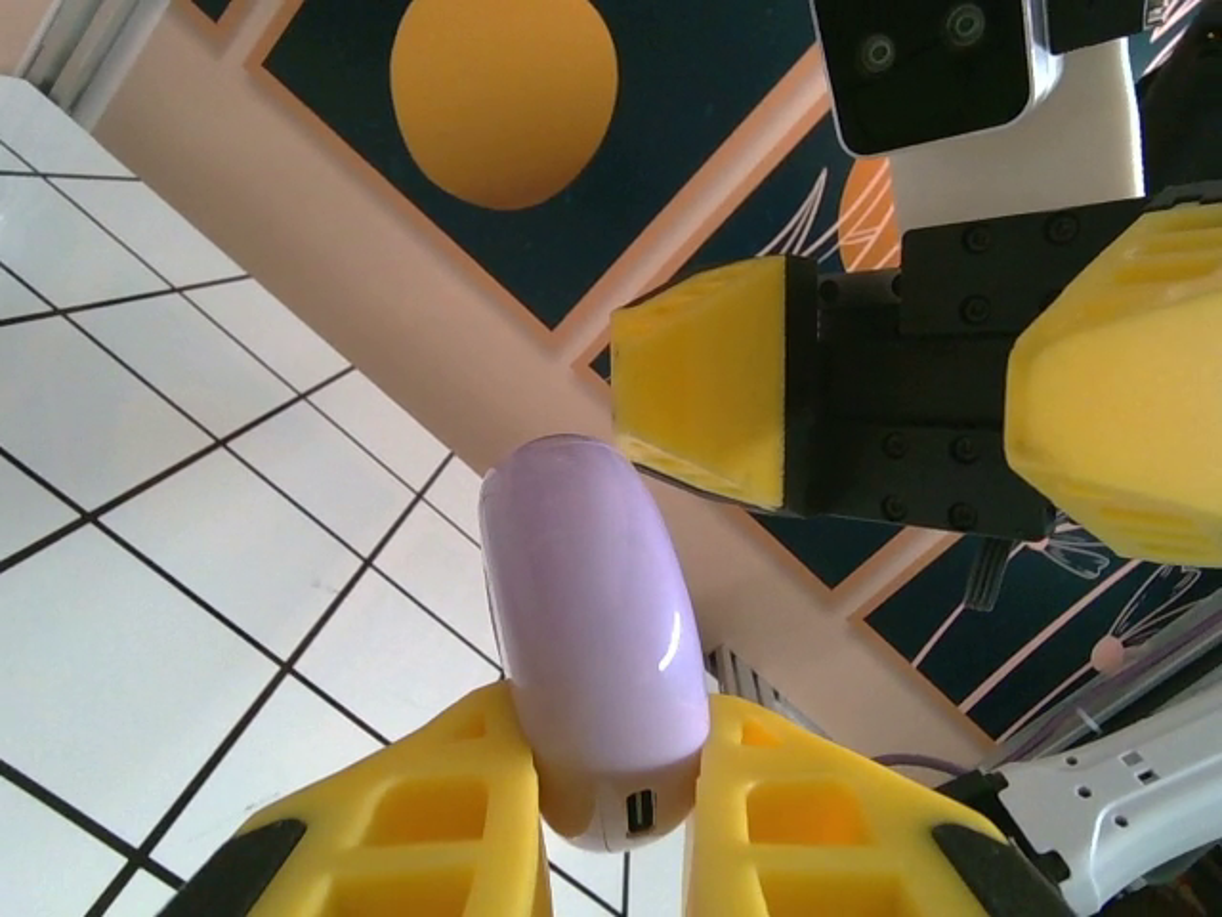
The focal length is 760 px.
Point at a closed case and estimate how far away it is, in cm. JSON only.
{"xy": [583, 640], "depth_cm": 7.4}
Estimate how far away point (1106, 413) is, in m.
0.087
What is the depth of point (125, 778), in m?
0.243
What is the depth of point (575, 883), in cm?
35.4
